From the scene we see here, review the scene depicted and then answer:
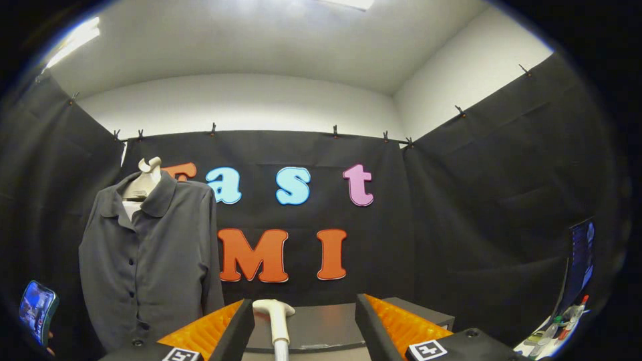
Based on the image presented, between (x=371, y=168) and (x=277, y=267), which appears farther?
(x=371, y=168)

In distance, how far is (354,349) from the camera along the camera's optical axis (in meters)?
0.309

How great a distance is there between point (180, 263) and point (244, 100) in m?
2.509

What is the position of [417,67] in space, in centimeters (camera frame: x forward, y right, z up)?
(249.2, 137.4, 188.7)

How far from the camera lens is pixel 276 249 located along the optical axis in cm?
113.7

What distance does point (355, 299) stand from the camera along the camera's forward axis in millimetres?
1133

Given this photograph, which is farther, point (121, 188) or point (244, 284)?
point (244, 284)

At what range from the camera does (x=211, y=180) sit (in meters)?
1.235

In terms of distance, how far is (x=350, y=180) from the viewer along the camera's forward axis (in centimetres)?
145.6

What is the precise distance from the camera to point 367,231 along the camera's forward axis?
1.332 m

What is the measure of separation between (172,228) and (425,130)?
2649 mm

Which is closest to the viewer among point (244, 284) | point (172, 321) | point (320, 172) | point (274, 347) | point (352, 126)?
point (274, 347)

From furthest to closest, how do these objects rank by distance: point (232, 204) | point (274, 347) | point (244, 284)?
1. point (232, 204)
2. point (244, 284)
3. point (274, 347)

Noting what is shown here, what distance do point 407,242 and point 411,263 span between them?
0.174 meters

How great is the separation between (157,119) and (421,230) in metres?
3.030

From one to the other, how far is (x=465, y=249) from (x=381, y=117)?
2.320m

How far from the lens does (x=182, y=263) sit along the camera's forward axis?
400mm

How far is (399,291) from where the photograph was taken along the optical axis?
119.8cm

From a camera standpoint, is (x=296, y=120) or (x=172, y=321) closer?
(x=172, y=321)

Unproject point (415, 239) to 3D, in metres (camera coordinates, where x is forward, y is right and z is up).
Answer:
(1.385, 0.676, -0.450)

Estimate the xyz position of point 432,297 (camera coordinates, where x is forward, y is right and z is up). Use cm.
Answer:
(108.2, 74.9, -82.1)

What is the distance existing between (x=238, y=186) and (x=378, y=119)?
2.236m

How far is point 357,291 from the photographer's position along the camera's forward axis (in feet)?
3.798
